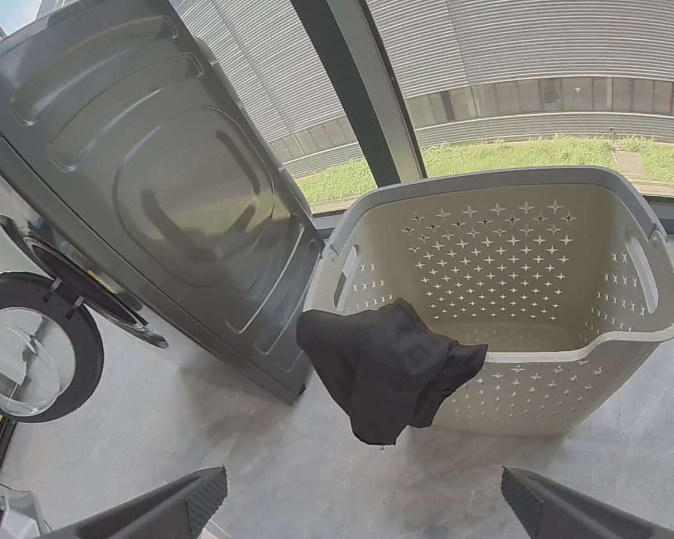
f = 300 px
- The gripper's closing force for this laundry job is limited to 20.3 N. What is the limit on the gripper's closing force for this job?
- 20.3 N
- How far away from the viewer does the spot at pixel <135, 219> sit? [cm] Use a full sentence.
- The camera is separated from the spot at pixel <135, 219> by 38.2 cm.
- Say how far the garment seen at <383, 369> is from the basket seen at <495, 185>. [cm] Use a full sentence.
- The straight-line distance between the garment seen at <383, 369> and the basket seen at <495, 185> is 29.3 cm.
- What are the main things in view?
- Washing machine, laundry basket, black cloth, windows, gripper jaws
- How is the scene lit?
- It is lit by bright daylight coming through the large windows.
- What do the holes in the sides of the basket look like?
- Most of them are small four-pointed stars arranged in rows.
